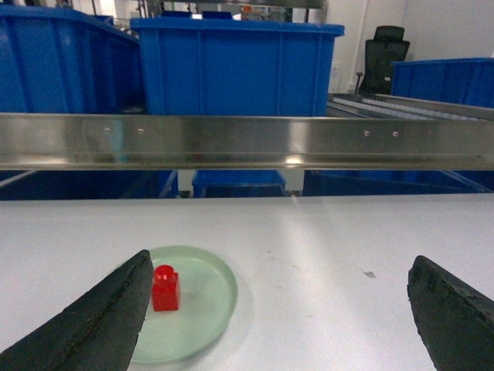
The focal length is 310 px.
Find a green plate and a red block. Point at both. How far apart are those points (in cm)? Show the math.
Green plate: pixel (172, 335), depth ≈ 36.1 cm
Red block: pixel (165, 294), depth ≈ 37.3 cm
Offset in the image plane ≈ 4.6 cm
Depth offset = 37.3 − 36.1 = 1.2 cm
Distance = √(offset in the image plane² + depth offset²) = √(4.6² + 1.2²) = 4.8 cm
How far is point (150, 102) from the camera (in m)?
0.53
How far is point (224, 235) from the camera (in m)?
0.54
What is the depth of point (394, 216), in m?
0.61
